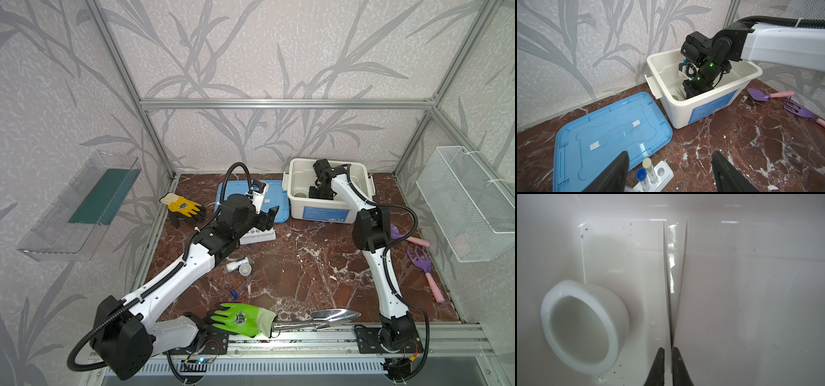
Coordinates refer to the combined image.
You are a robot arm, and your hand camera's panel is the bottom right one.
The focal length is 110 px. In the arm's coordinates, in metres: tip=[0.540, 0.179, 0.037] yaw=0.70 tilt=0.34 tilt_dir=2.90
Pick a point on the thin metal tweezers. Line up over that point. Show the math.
Thin metal tweezers: at (668, 286)
Going straight down, the gripper lands at: (669, 340)
Gap right in the picture ≈ 0.000 m
Gap up in the picture ≈ 0.052 m
Picture right, in the arm's axes = (cos(yaw), sin(yaw)) = (cos(0.70), sin(0.70)) = (0.765, 0.644)
Picture up, in the arm's axes = (-sin(yaw), cos(yaw)) = (-0.644, 0.765)
Move = gap right · picture right + gap up · picture up = 0.000 · (0.765, 0.644) + 0.052 · (-0.644, 0.765) = (-0.033, 0.040) m
Goal = tip + move = (0.540, 0.179) + (-0.033, 0.040) = (0.507, 0.219) m
Length of the move = √((-0.033)² + 0.040²) = 0.052 m
Lined up already (within 0.02 m)? 0.052 ≥ 0.02, so no
